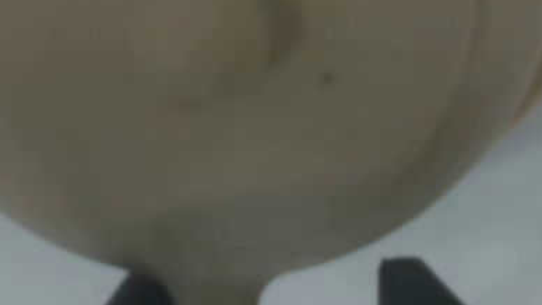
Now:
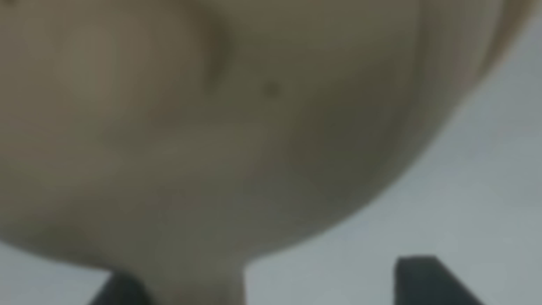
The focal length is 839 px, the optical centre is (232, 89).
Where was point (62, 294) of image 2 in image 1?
[1, 217]
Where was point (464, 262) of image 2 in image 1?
hidden
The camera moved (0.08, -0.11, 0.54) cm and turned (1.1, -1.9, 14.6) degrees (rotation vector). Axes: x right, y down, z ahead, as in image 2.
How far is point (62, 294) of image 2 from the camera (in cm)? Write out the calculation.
In image 1: (1, 217)
Lens distortion: small
Without the rotation = (1, 217) rotated by (-1.1, 1.9, -14.6) degrees = (71, 283)
Shift in y = 283 - 294 = -11 px
Pixels from centre = 283 - 89 = 194 px
Depth = (focal length * move down - pixels from centre * move ahead) / shift = (839 * (-0.11) - 194 * 0.54) / (-11) = (-92.29 - 104.76) / (-11) = -197.05 / (-11) = 17.9 cm
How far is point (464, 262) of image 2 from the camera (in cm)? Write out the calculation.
In image 1: hidden, so can't triangulate
Depth by eye ≈ 16.9 cm
